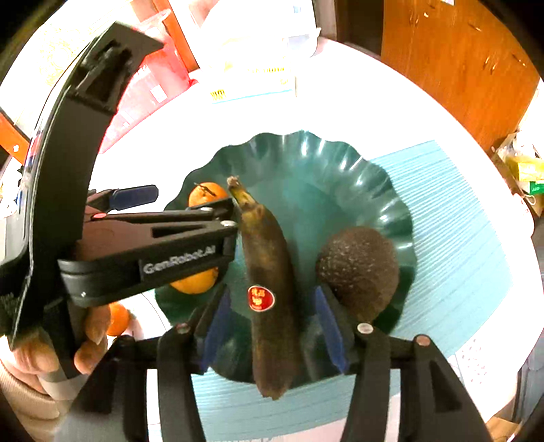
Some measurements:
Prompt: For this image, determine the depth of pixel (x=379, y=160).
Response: 205 millimetres

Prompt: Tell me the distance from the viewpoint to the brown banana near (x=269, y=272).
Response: 142 millimetres

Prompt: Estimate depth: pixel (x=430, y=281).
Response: 150 millimetres

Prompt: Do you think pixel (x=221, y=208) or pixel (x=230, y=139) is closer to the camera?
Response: pixel (x=221, y=208)

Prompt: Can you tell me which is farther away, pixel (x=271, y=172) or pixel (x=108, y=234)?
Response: pixel (x=271, y=172)

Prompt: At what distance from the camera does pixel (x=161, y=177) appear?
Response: 258 millimetres

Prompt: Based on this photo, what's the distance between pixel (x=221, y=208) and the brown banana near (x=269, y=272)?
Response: 56 millimetres

